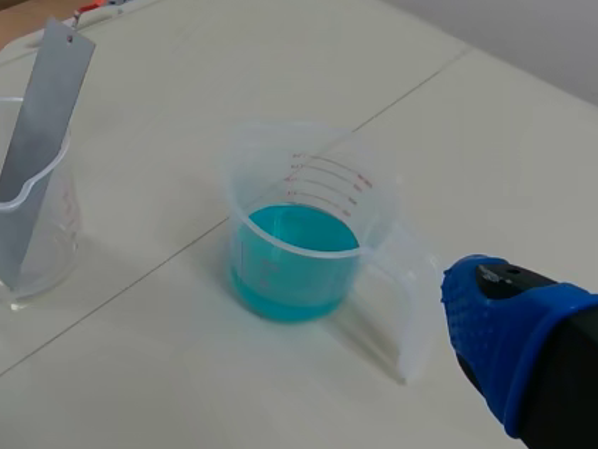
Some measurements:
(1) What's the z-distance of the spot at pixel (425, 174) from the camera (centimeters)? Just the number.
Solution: 43.4
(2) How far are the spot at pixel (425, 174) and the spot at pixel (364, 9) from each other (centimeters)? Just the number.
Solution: 24.0
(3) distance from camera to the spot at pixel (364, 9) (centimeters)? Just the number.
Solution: 58.7
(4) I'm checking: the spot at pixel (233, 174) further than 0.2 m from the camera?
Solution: yes
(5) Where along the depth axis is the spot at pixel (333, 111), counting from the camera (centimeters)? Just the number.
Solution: 47.2
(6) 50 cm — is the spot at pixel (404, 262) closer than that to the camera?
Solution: yes
